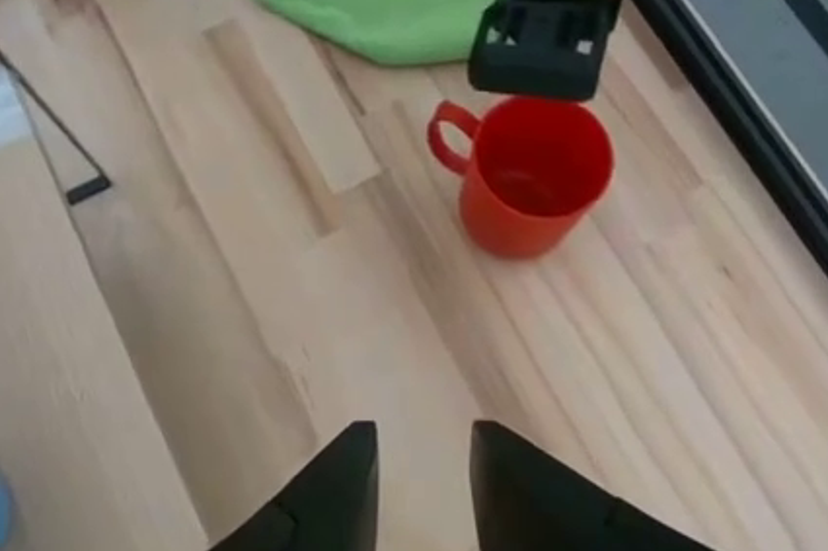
How distant is the red mug from the gripper fingertips? A rough figure will do.
around 38 centimetres
